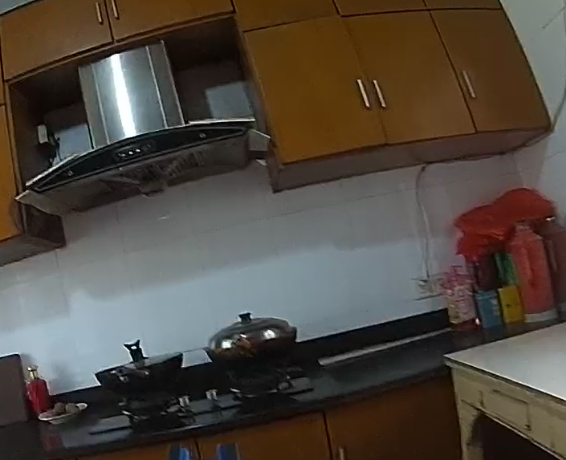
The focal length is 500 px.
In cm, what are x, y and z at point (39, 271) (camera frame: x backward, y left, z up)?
(-186.4, 99.8, -14.4)

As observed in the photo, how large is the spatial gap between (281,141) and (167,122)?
1.337 feet

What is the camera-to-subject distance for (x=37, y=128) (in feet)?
6.013

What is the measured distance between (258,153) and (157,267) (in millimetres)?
593

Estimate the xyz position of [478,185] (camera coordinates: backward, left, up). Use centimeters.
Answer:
(-203.3, -84.7, 22.5)

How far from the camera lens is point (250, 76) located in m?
1.738

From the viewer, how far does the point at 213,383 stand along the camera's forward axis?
5.384 feet

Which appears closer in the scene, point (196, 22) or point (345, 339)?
point (196, 22)

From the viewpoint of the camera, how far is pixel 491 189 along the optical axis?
6.673 ft

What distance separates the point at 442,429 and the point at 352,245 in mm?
839

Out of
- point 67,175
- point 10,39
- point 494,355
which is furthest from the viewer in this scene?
point 10,39

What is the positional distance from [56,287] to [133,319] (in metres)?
0.359

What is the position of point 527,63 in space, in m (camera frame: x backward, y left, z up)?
(-1.743, -0.992, 0.708)

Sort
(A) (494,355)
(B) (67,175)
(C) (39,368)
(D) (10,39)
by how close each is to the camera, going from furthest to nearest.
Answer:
1. (C) (39,368)
2. (D) (10,39)
3. (B) (67,175)
4. (A) (494,355)

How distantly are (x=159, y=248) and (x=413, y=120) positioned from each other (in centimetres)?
107.3

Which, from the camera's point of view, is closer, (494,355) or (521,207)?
(494,355)

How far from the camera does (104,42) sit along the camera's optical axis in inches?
64.75

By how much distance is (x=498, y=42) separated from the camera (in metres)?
1.746

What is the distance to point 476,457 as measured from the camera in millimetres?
1214

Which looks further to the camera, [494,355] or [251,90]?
[251,90]

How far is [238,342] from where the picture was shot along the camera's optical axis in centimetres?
150.4

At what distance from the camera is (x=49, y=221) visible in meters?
1.767

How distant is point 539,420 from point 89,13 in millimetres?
1886
